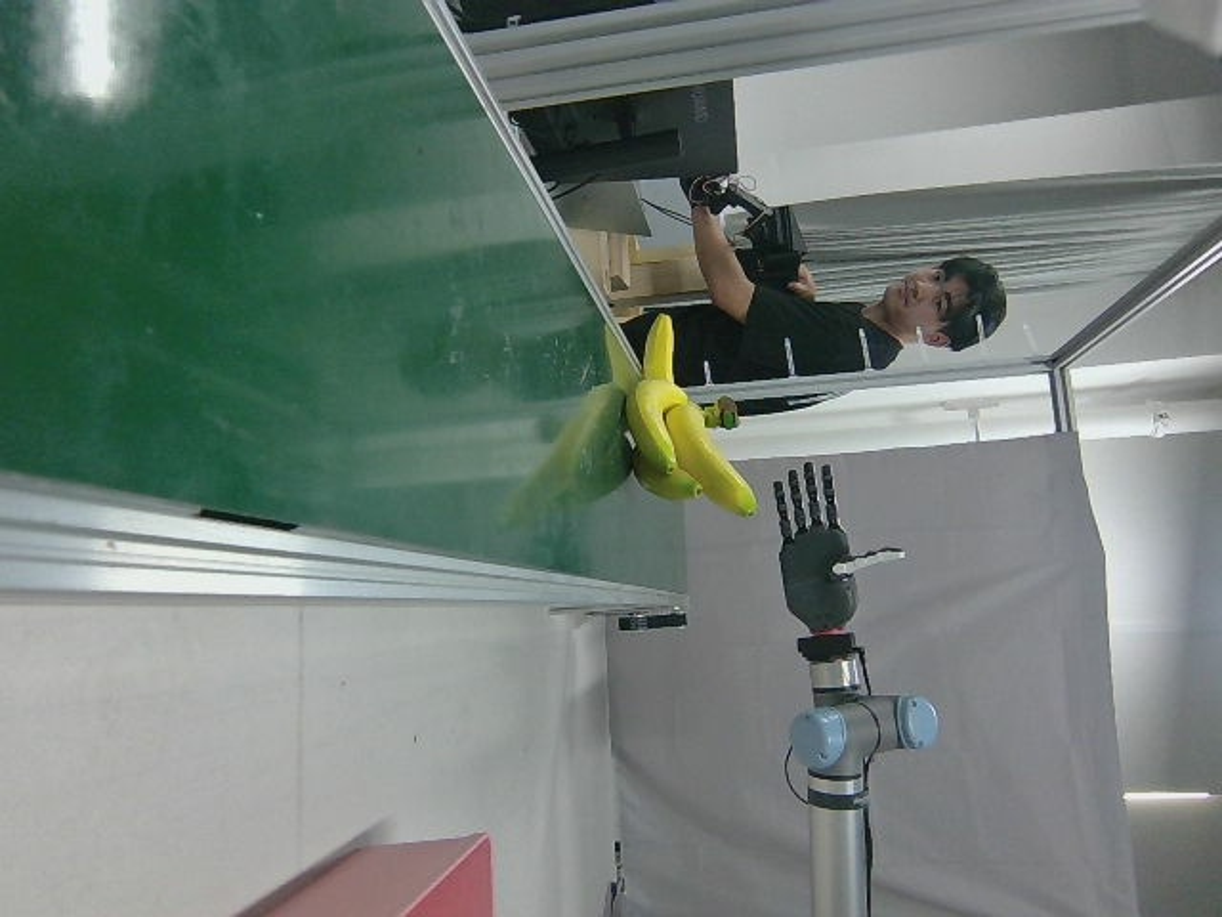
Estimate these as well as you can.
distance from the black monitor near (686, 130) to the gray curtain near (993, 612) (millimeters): 1035
